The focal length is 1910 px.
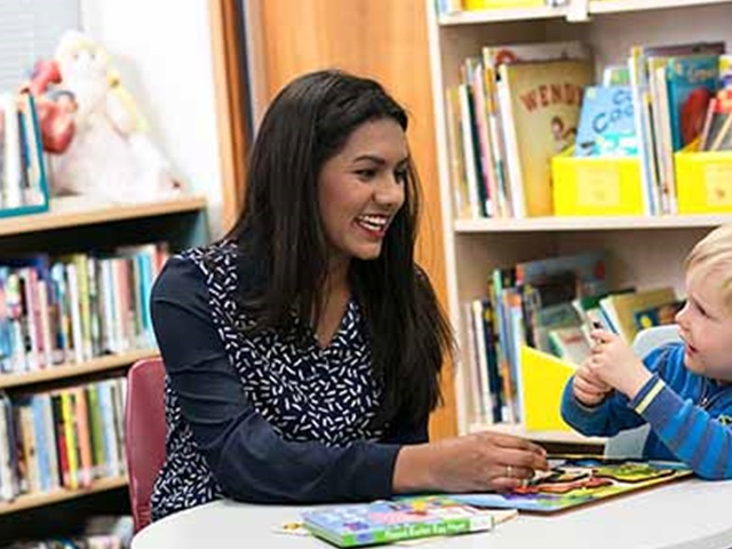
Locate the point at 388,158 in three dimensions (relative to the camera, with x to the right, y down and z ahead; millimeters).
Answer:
(28, -147, 2418)

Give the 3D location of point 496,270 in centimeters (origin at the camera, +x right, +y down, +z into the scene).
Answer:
(26, -1, 376)

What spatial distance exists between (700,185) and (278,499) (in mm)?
1382

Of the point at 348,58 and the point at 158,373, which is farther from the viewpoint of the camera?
the point at 348,58

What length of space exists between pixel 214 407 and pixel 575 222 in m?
1.36

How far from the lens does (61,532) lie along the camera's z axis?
4.22 meters

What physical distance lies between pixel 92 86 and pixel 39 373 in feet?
2.18

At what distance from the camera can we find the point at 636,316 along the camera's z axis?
357 cm

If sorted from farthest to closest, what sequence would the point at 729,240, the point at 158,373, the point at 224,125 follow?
the point at 224,125
the point at 158,373
the point at 729,240

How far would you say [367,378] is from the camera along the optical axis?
2469mm

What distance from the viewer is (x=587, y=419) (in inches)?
93.5

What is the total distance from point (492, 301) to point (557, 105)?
401 millimetres

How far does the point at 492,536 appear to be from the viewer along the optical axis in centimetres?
196

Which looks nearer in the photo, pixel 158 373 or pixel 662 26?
pixel 158 373

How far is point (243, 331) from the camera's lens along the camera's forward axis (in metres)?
2.37

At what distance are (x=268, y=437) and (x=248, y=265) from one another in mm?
254

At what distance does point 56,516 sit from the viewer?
4221mm

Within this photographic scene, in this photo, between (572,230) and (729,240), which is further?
(572,230)

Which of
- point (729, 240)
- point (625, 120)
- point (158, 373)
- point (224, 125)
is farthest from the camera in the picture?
point (224, 125)

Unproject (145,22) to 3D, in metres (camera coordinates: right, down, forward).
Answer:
(-0.50, -0.57, 4.36)

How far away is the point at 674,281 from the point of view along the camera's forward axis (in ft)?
12.3

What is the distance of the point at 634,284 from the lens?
3815 mm

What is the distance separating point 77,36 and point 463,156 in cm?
103
